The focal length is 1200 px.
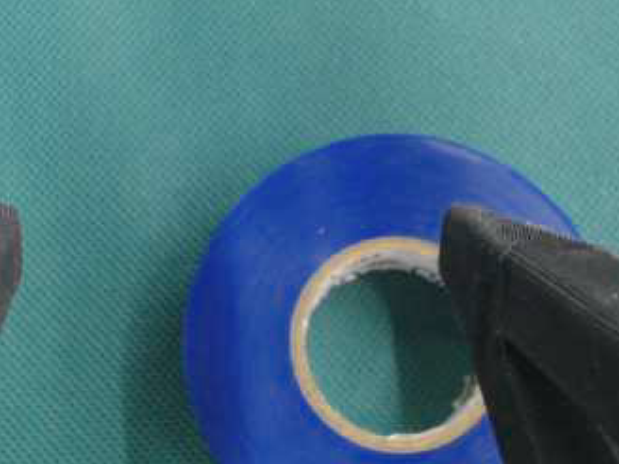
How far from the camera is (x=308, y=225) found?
216 mm

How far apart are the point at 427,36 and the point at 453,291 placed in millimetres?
92

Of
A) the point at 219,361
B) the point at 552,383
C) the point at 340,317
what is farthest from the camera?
the point at 340,317

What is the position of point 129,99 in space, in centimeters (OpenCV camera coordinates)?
(-3.6, -2.7, 23.7)

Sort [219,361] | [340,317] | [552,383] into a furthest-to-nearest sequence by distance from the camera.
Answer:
[340,317] > [219,361] > [552,383]

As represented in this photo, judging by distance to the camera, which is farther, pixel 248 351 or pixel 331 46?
pixel 331 46

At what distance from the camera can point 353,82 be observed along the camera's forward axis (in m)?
0.240

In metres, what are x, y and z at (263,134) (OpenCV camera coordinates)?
(-0.009, -0.019, 0.237)

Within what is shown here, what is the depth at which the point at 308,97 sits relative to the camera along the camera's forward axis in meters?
0.239

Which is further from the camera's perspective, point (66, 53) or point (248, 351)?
point (66, 53)

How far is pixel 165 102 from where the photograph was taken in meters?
0.237

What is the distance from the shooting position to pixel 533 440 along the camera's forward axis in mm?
137

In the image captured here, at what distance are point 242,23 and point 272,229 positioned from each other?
0.163 ft

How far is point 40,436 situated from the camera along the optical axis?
0.729ft

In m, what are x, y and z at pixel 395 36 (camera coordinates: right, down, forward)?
(0.017, -0.039, 0.242)

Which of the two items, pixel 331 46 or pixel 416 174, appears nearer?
pixel 416 174

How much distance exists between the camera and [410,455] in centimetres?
20.8

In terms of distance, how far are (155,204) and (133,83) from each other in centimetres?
2.5

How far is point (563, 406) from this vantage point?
0.460ft

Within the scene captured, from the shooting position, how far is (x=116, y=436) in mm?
223

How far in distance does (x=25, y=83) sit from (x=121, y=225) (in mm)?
35

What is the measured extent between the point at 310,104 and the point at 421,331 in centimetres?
4.9
